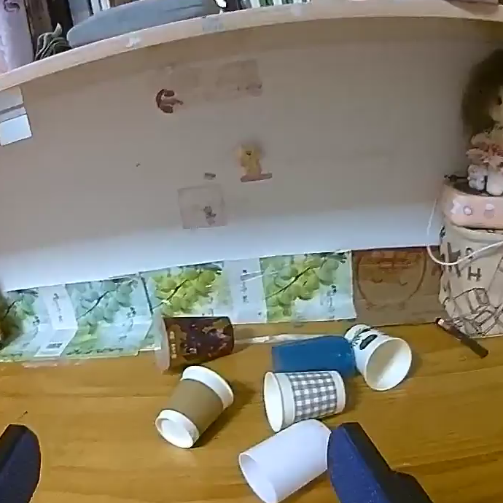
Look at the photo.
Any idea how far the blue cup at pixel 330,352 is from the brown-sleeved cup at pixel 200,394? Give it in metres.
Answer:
About 0.175 m
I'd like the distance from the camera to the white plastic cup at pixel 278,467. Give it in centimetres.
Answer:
About 40.3 cm
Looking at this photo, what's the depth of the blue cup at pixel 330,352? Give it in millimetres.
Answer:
About 552 mm
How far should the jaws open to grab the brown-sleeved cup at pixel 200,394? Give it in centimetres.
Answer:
About 5.9 cm
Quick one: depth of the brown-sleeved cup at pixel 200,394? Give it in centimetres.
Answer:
About 52.3 cm
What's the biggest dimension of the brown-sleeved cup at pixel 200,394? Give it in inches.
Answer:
About 4.0 in
